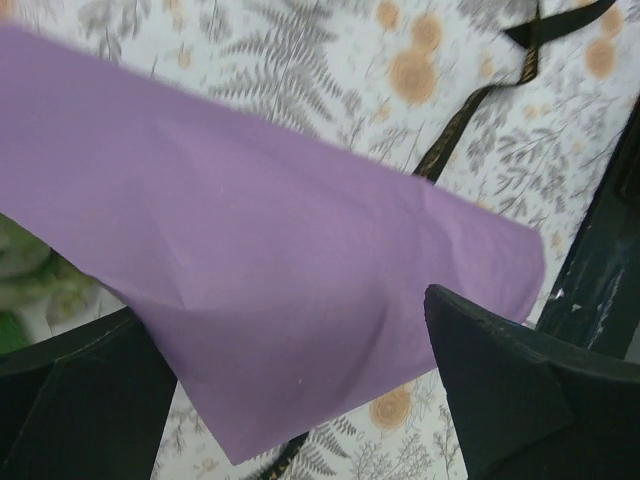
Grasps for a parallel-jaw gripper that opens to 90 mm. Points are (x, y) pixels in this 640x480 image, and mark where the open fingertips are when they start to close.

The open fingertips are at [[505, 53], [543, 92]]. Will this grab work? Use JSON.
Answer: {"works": true}

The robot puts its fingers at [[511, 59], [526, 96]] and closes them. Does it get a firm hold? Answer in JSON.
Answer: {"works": true}

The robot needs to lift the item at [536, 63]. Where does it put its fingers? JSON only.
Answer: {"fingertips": [[514, 54], [541, 78]]}

